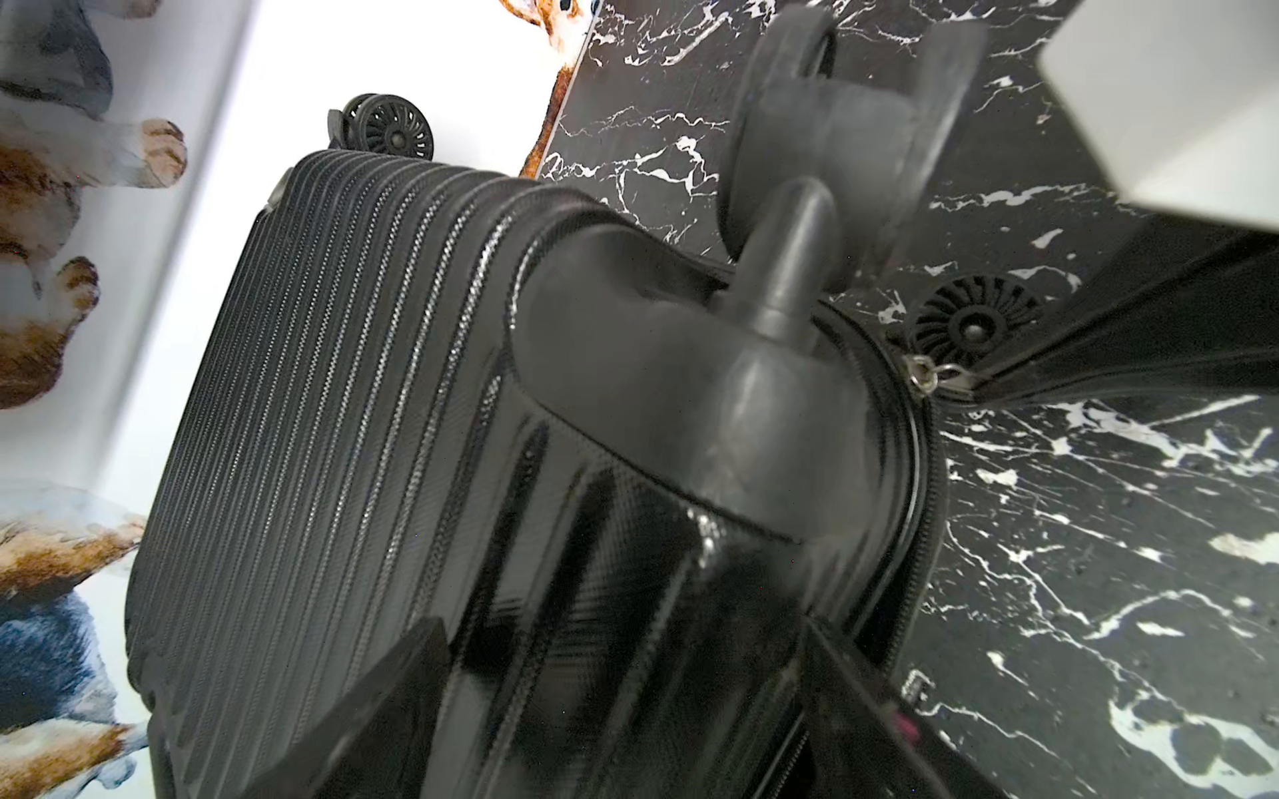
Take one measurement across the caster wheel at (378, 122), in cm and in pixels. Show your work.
True size ≈ 6.8 cm
Endpoints: (350, 119), (430, 130)
Size in pixels = √((430 − 350)² + (130 − 119)²) = 81 px
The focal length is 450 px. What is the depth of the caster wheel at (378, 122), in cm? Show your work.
Depth = focal length × true size ÷ size in pixels = 450 × 6.8 ÷ 81 = 37.8 cm
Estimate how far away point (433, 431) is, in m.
0.11
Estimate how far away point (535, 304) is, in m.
0.10
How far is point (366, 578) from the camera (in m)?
0.12
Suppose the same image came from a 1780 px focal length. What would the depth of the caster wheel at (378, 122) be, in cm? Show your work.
Depth = focal length × true size ÷ size in pixels = 1780 × 6.8 ÷ 81 = 149.4 cm
